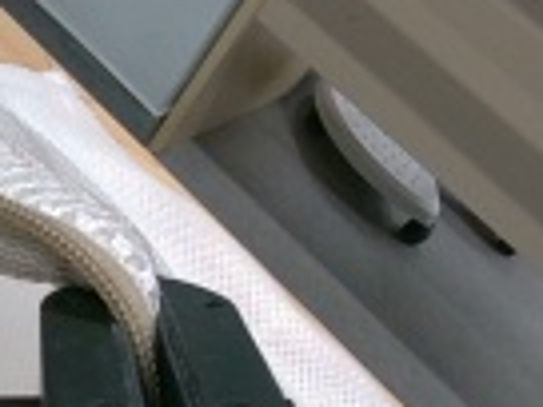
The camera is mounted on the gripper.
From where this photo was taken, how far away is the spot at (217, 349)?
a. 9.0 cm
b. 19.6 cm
a. 9.0 cm
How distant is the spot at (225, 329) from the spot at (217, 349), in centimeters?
0.6 cm
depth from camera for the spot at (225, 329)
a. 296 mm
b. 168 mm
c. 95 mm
c. 95 mm
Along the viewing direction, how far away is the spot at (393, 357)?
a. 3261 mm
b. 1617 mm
b. 1617 mm
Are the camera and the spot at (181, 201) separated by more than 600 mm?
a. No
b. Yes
a. No
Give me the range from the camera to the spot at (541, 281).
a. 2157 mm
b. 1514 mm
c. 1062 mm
a. 2157 mm
